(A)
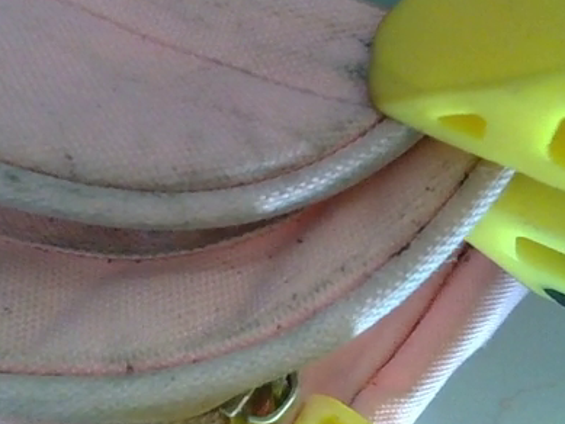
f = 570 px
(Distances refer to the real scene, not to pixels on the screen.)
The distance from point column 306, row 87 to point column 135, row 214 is 2.8 cm.
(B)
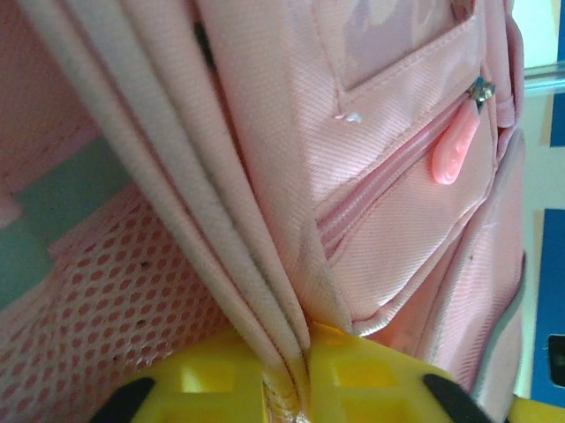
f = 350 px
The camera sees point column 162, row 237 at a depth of 8.2 cm.
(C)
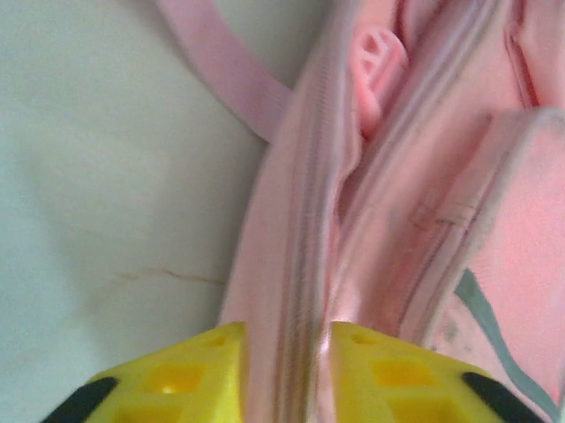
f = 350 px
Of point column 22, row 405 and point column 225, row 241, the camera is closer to point column 22, row 405.
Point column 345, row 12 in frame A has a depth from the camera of 8.1 cm.
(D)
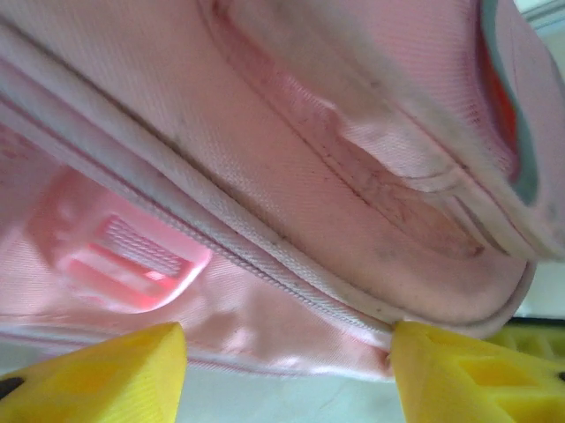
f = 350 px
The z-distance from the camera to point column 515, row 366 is 6.7 cm.
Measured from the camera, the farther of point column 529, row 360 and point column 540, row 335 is point column 540, row 335.
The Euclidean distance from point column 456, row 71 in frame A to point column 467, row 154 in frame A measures 1.7 cm.
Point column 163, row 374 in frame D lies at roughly 8.0 cm from the camera.
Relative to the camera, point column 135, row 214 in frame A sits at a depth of 6.8 cm.
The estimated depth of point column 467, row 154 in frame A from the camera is 7.7 cm.
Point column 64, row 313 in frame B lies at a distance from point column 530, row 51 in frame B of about 71.4 cm.
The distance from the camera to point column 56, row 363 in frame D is 7.0 cm.
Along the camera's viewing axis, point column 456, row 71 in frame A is 6.2 cm out.
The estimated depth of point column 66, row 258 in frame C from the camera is 10.6 cm.
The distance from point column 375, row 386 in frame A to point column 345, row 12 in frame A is 7.3 cm.
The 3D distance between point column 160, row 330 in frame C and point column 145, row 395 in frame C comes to 7.1 cm.
